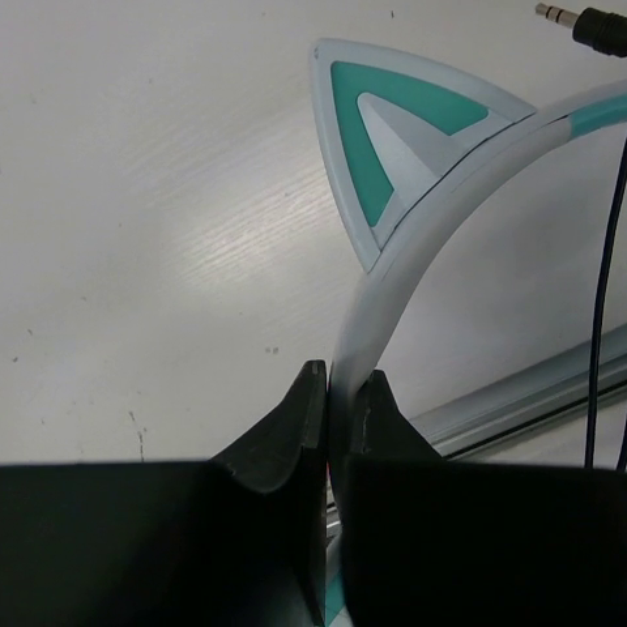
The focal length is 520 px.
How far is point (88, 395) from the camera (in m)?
0.362
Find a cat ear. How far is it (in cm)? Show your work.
Position in the image: (401, 116)
Edges: (314, 48), (439, 178)
Size in the image = sqrt((439 - 314)^2 + (178 - 48)^2) = 180 px
Actual size ≈ 4.0 cm
Distance from the camera = focal length * actual size / size in the image = 520 * 4.0 / 180 = 11.6 cm
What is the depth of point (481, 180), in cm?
11.6
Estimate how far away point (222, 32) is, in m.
0.291
